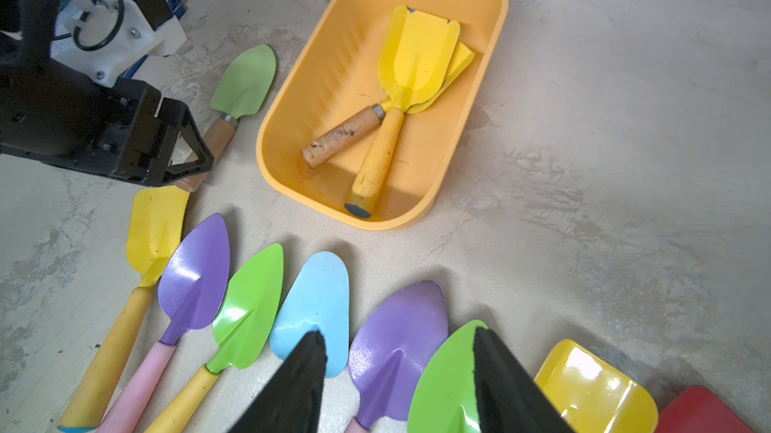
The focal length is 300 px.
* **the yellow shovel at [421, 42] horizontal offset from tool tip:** right by 2.2cm
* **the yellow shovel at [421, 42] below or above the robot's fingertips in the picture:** above
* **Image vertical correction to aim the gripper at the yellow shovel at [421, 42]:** up
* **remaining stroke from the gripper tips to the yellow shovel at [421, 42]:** 26.9cm
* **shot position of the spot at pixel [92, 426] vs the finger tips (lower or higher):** lower
